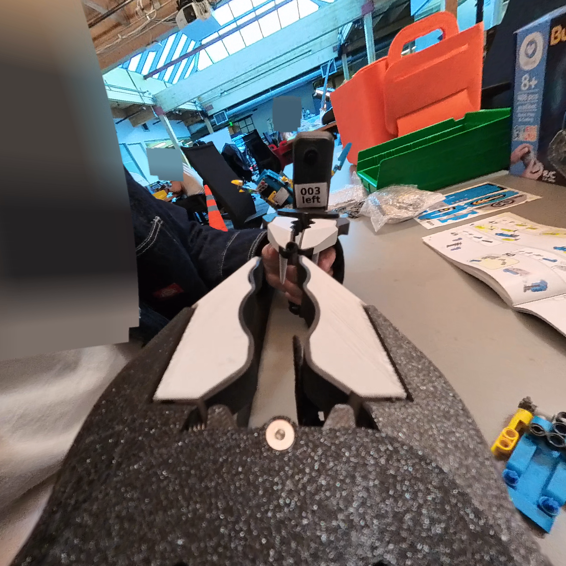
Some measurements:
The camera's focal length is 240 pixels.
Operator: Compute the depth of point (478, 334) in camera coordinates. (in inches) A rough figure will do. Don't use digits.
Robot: nine inches
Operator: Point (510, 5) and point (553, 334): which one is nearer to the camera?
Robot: point (553, 334)
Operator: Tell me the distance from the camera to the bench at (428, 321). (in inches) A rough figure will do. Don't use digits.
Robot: ten inches
